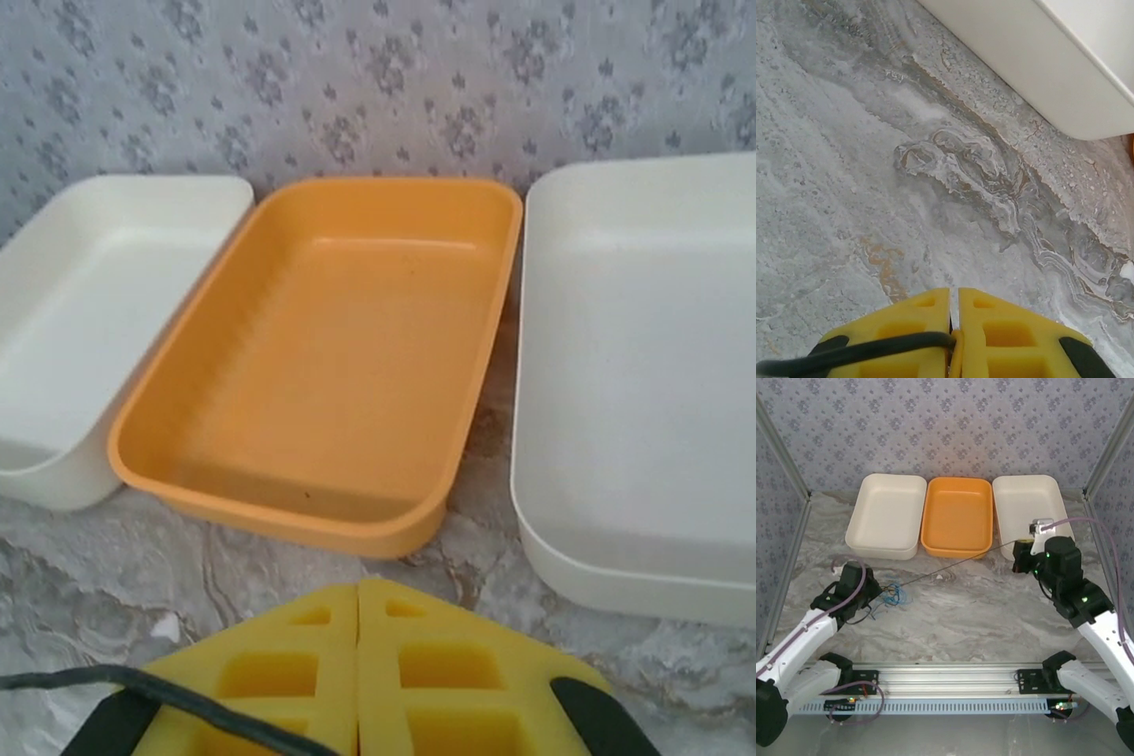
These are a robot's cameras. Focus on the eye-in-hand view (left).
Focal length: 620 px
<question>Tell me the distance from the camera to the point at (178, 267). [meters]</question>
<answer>~0.660 m</answer>
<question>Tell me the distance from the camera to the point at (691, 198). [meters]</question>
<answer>~0.521 m</answer>
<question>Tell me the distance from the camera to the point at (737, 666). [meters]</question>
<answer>~0.335 m</answer>
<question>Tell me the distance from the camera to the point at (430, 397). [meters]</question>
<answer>~0.480 m</answer>
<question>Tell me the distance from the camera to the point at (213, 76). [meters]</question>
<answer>~0.562 m</answer>
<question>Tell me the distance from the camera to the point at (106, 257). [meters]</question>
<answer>~0.699 m</answer>
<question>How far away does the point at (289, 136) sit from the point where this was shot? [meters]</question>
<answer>~0.593 m</answer>
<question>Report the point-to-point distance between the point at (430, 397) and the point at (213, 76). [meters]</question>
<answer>~0.362 m</answer>
